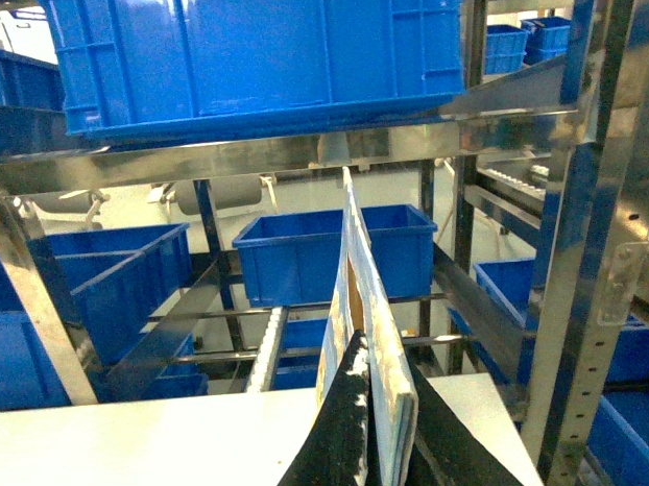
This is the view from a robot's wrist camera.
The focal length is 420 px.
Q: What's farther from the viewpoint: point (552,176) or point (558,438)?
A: Point (558,438).
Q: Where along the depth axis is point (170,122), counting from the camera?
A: About 41.7 cm.
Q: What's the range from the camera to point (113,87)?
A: About 41.9 cm.
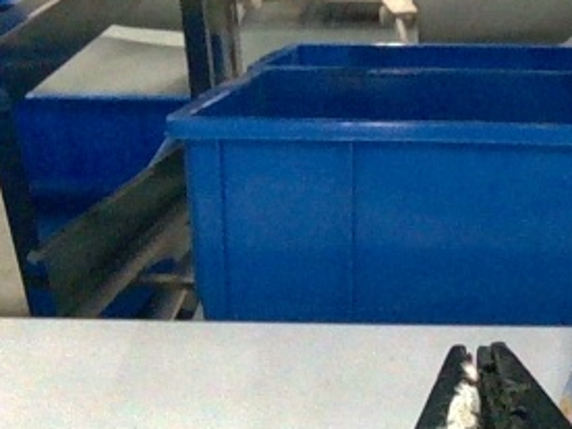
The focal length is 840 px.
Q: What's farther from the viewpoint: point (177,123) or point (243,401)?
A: Point (177,123).
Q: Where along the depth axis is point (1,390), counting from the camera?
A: About 56.0 cm.
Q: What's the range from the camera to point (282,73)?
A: About 93.7 cm.
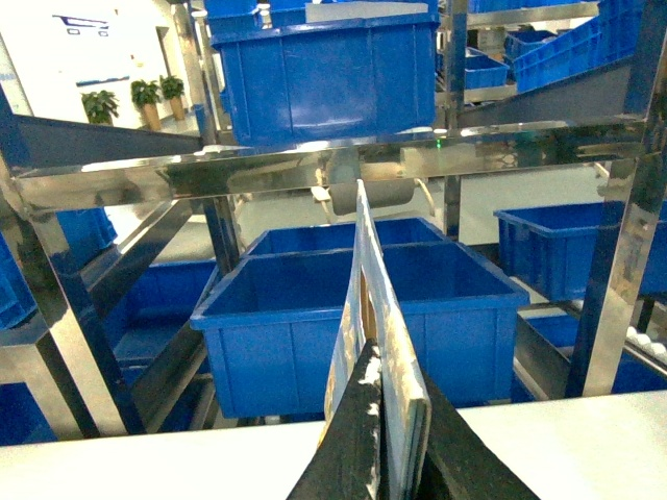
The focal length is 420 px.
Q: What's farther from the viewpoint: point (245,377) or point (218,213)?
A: Point (218,213).
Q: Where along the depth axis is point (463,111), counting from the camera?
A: About 99.8 cm.
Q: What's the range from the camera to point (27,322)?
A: About 57.3 cm.
